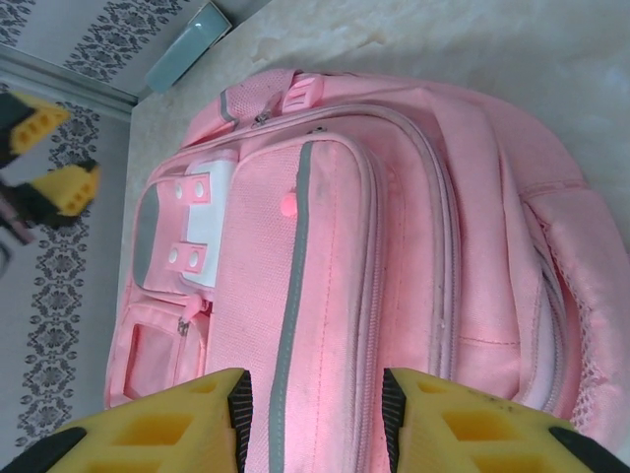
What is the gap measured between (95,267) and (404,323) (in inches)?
25.04

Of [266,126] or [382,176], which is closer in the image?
[382,176]

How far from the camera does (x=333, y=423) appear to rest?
0.20 metres

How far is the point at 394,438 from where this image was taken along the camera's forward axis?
0.270 ft

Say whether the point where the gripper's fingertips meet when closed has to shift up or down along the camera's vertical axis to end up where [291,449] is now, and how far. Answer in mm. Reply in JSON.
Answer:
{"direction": "down", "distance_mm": 79}

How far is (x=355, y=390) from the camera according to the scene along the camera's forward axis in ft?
0.62

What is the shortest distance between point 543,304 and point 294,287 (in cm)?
12.5

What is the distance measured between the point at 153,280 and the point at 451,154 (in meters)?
0.29

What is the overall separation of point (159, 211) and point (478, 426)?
0.37 meters

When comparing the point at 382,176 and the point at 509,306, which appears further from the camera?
the point at 382,176

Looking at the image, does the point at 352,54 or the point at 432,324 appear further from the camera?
the point at 352,54

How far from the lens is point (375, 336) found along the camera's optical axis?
18.9 centimetres

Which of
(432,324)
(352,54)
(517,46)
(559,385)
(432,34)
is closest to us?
(559,385)

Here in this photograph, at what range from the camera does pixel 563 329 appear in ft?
0.52

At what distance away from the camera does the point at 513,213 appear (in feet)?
0.58

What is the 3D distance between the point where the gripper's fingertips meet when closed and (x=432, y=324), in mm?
108

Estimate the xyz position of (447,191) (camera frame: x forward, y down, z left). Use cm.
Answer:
(19.3, -2.4, -6.6)

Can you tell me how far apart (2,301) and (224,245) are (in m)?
0.50

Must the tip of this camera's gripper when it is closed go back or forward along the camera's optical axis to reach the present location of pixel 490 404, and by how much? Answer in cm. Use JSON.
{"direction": "back", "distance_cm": 2.3}

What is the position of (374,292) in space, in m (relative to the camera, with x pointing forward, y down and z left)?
(0.191, 0.025, -0.029)

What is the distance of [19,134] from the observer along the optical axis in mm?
299

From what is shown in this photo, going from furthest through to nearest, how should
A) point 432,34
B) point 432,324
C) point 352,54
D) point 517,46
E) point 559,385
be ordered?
point 352,54 > point 432,34 > point 517,46 > point 432,324 > point 559,385

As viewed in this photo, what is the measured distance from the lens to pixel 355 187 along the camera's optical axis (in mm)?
208

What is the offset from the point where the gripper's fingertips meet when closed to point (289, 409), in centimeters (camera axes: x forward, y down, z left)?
(11.9, 5.7, 1.5)

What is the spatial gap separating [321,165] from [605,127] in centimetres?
15.5

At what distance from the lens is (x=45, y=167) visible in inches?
24.62

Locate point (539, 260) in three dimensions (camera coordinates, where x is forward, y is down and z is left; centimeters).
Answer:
(16.8, 0.9, -9.8)
